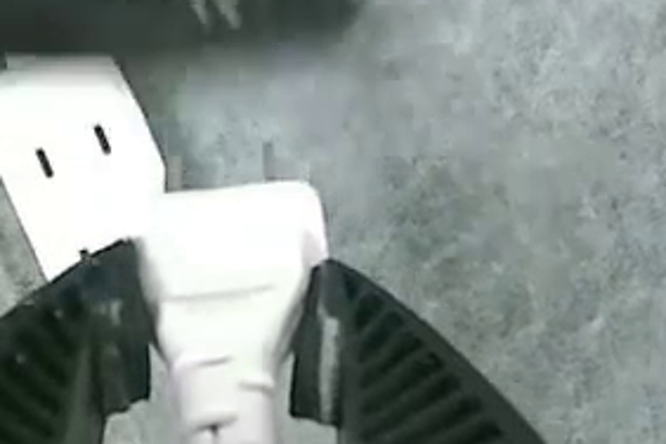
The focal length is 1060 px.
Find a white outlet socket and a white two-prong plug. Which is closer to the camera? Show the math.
White outlet socket: at (69, 161), depth ≈ 20.6 cm
White two-prong plug: at (220, 317), depth ≈ 11.9 cm
Comparison: 11.9 < 20.6
Answer: white two-prong plug
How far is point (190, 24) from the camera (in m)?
0.108
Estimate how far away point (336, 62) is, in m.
0.234
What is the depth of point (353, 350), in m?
0.110
